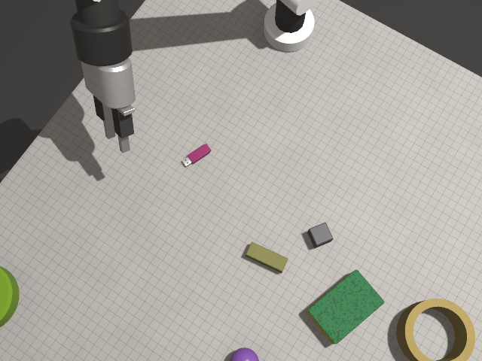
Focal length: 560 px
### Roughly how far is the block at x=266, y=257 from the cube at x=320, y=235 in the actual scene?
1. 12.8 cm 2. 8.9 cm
2. 8.9 cm

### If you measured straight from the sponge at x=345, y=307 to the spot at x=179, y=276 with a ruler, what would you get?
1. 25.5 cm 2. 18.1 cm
1. 25.5 cm

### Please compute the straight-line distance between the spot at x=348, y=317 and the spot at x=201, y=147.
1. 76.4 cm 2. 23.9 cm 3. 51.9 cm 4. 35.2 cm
4. 35.2 cm

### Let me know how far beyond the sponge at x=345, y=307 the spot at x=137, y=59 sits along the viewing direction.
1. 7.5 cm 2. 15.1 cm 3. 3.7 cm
2. 15.1 cm

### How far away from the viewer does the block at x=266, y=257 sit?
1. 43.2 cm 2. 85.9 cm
2. 85.9 cm

